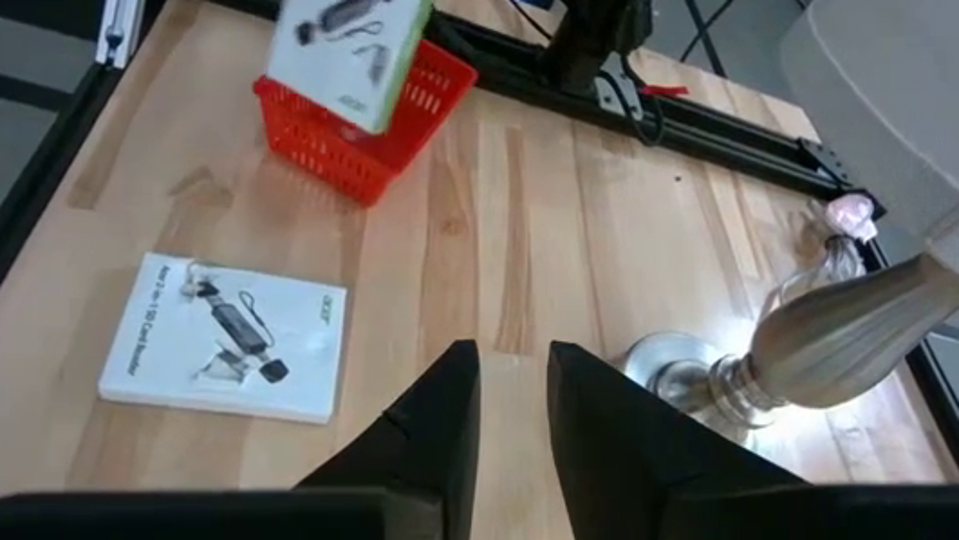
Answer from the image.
How far from the camera would you say the small red basket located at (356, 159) is? I need it in centimeters. No need to be exact.
40
Is the small red basket to the gripper's left or to its right?
left
